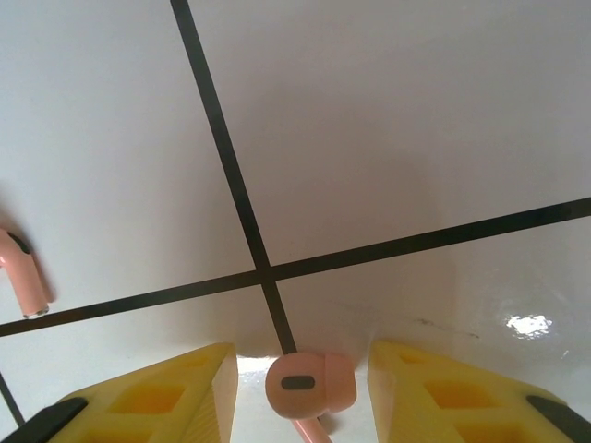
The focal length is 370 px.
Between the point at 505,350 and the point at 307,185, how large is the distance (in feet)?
0.201

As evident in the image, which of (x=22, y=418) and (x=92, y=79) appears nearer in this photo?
(x=92, y=79)

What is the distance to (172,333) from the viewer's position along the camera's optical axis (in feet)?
0.334

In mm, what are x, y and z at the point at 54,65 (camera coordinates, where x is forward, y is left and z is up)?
(88, 59, 39)

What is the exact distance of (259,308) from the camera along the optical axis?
3.73 inches

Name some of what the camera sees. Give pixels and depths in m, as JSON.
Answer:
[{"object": "white tiled counter", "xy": [416, 121], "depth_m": 0.077}, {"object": "coral-pink stemmed plastic earbud", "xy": [309, 382], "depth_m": 0.087}]

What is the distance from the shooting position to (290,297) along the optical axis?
9.2cm

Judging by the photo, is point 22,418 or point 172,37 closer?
point 172,37

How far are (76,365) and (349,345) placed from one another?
3.32 inches

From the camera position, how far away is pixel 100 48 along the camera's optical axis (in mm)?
85

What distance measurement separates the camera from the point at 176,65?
0.272 feet

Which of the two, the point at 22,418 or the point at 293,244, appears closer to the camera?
the point at 293,244

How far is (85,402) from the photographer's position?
0.063 meters

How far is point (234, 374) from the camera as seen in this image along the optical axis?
89 mm

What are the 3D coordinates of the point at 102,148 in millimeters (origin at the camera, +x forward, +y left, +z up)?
(91, 48, 19)

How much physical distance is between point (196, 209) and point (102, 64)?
0.133 ft

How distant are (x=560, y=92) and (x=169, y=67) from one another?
83mm

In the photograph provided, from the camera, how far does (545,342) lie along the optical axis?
0.084m
